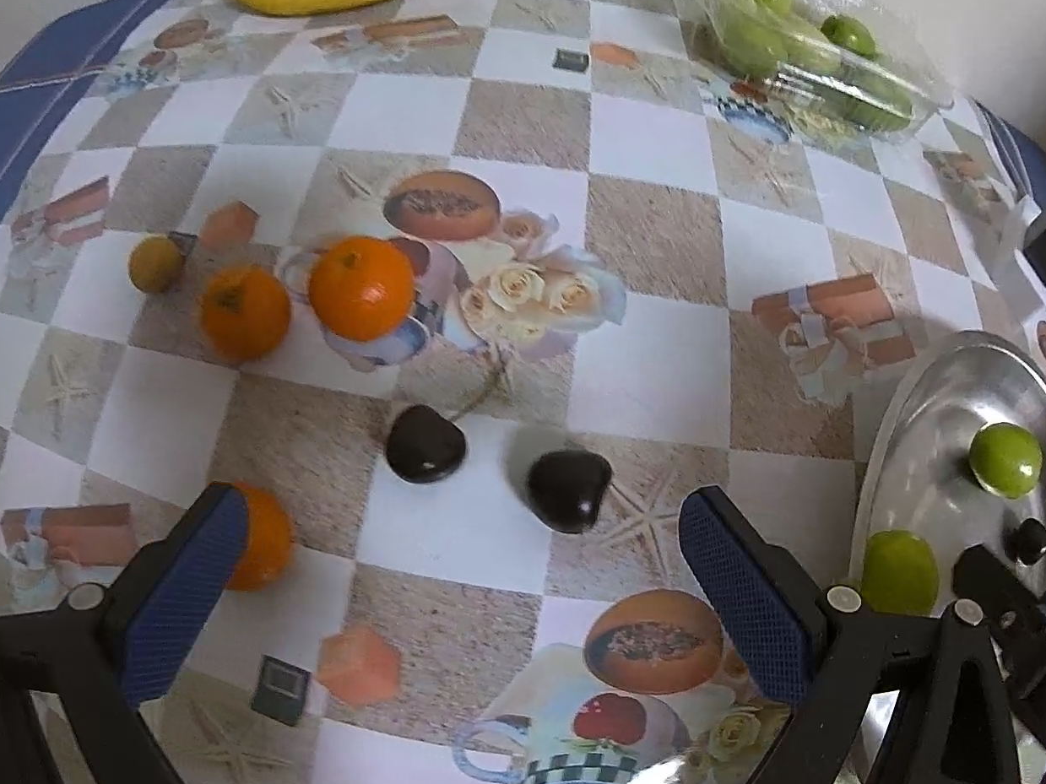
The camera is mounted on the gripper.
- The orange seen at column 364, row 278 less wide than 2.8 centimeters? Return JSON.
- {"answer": false}
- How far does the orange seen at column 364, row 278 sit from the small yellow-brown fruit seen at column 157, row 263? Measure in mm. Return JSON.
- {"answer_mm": 107}
